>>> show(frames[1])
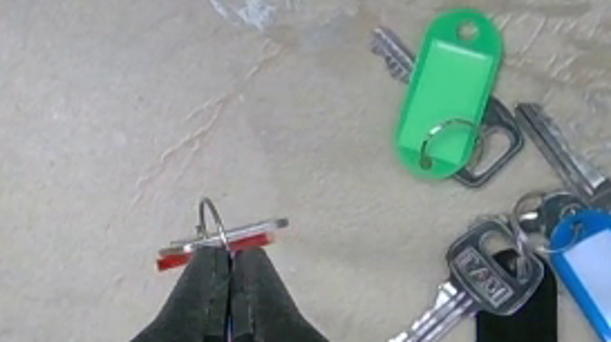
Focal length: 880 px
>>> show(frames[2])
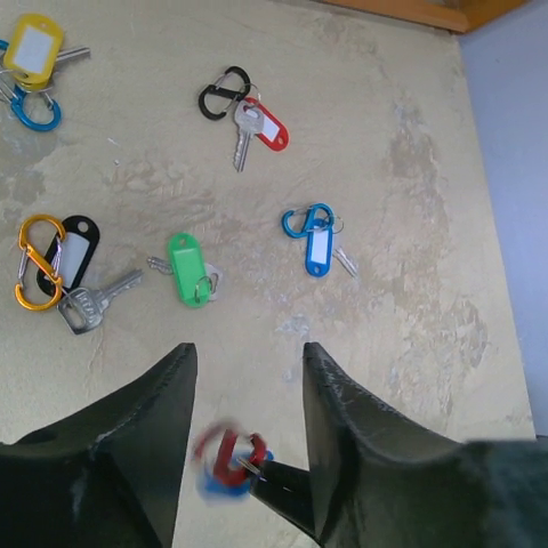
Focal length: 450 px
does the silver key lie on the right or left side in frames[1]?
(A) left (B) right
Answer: (B) right
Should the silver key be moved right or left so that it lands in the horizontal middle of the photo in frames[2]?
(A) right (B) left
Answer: (A) right
